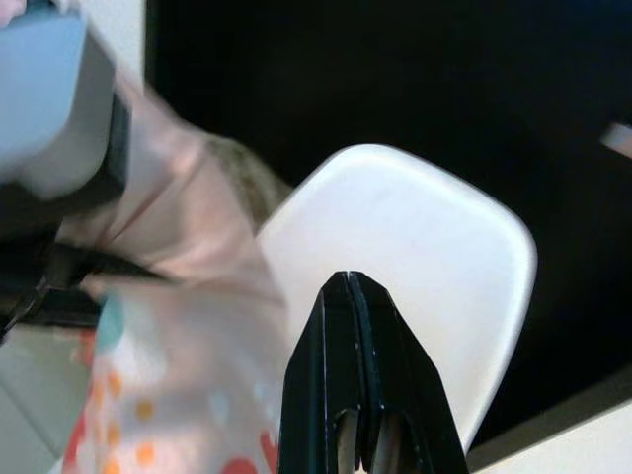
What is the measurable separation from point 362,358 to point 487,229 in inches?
14.43

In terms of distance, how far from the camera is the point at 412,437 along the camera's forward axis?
64 millimetres

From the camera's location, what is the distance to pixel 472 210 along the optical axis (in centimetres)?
40.3

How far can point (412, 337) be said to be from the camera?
3.24 inches

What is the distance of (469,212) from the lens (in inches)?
15.91

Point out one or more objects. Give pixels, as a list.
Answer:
- pillow [188,384]

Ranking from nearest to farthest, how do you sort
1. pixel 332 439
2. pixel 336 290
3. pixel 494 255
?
1. pixel 332 439
2. pixel 336 290
3. pixel 494 255

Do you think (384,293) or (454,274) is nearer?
(384,293)

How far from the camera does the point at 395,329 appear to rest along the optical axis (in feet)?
0.27

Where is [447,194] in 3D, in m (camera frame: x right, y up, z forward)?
(0.134, 0.039, 0.407)

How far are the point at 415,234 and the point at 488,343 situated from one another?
0.443ft

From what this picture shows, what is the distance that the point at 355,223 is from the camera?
0.44 meters

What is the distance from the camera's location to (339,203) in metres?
0.43

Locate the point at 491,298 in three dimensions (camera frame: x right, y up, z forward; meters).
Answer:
(0.180, -0.068, 0.411)

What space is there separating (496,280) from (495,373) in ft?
0.32

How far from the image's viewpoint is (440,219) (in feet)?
1.36

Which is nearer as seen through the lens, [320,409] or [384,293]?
[320,409]
